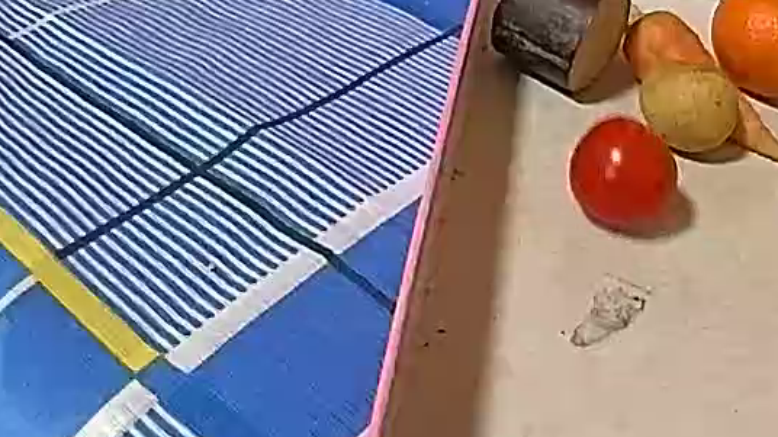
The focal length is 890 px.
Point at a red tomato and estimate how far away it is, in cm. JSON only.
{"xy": [620, 169], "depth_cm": 20.4}
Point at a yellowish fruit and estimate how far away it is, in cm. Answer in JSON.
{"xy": [693, 103], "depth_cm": 22.9}
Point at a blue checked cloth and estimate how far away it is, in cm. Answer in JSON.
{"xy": [23, 109], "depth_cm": 21.6}
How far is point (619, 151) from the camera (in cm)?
20.4
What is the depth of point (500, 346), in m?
0.19
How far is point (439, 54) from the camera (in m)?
0.26
